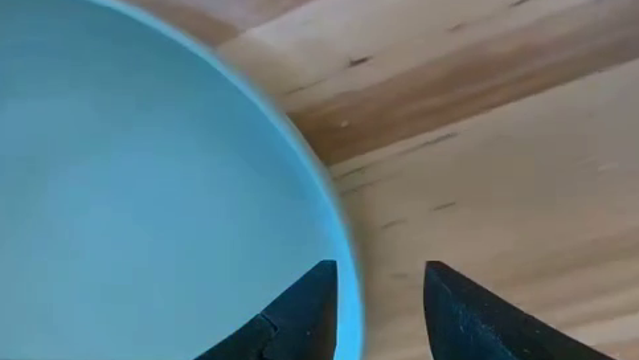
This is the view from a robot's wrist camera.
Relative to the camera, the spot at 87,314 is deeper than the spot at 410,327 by 3 centimeters.
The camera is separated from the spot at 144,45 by 13 centimeters.
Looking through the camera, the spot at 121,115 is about 14 centimeters away.
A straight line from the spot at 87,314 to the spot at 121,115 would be 8 centimeters long.
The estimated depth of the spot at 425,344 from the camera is 15 centimeters.
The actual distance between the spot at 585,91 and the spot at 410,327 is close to 9 centimeters.
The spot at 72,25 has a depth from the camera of 13 centimeters.
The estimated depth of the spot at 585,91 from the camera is 11 centimeters.
